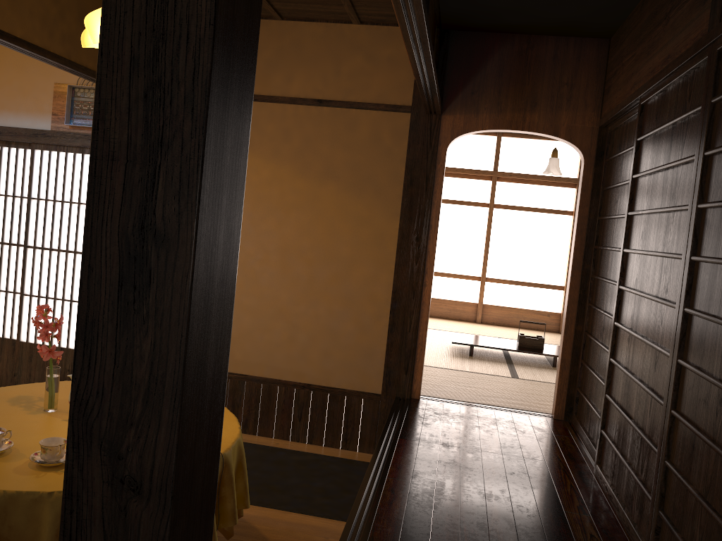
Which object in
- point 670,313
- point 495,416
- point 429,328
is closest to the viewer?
point 670,313

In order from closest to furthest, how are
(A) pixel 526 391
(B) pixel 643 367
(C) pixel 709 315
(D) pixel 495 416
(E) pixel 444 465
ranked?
(C) pixel 709 315 < (B) pixel 643 367 < (E) pixel 444 465 < (D) pixel 495 416 < (A) pixel 526 391

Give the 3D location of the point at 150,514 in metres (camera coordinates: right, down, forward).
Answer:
(-0.18, 0.23, 0.55)

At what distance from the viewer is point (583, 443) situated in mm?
3827

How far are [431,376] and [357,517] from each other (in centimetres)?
262

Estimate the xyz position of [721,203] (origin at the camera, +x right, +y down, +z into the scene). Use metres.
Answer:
(1.20, -0.16, 2.08)

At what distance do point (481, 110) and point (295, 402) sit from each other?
2.47m

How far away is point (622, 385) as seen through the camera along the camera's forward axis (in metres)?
3.05

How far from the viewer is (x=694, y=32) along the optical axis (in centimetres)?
252

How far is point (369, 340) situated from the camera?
4467mm

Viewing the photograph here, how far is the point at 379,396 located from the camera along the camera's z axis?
4462 mm

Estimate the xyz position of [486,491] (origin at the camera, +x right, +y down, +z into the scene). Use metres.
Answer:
(0.60, 1.13, 2.96)

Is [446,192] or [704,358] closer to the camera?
[704,358]

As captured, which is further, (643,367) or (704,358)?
(643,367)

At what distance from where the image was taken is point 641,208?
307 cm

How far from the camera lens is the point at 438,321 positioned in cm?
828

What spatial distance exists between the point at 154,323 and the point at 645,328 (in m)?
2.70

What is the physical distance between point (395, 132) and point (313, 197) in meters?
0.75

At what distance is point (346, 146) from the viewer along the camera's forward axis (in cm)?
445

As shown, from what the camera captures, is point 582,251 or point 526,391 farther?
point 526,391

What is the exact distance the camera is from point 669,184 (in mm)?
2685

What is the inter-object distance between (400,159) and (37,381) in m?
3.31

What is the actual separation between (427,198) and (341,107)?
89cm
